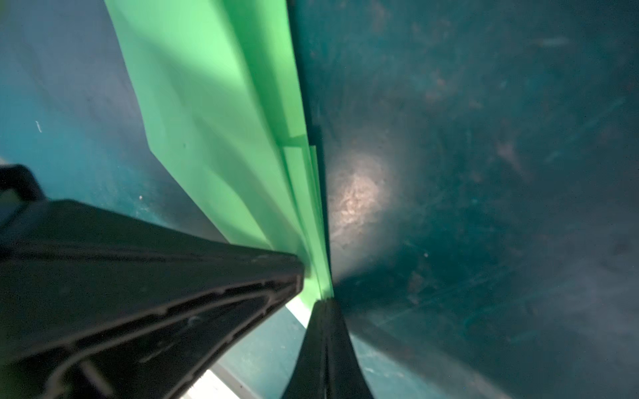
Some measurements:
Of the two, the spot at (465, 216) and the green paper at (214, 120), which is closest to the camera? The spot at (465, 216)
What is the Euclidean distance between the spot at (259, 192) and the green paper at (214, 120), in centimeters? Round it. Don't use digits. Three centimetres
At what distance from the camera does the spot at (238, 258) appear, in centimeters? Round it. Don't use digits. Eight centimetres
